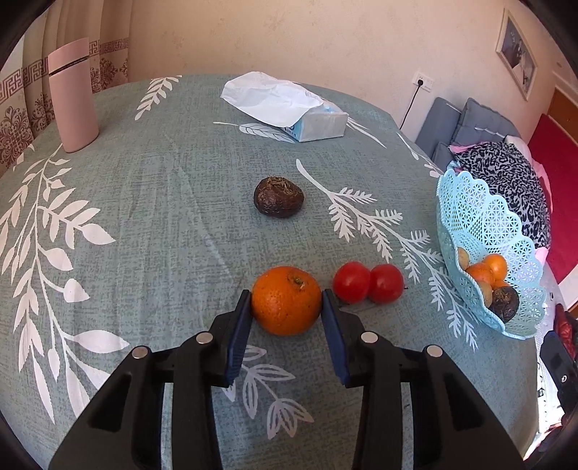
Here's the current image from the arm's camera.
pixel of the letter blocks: Not in view.
tissue box position in the image: (x=289, y=109)
the spot at pixel (x=198, y=224) / the dark wrinkled fruit located at (x=278, y=197) distance: 6.5 centimeters.
can see the orange: Yes.
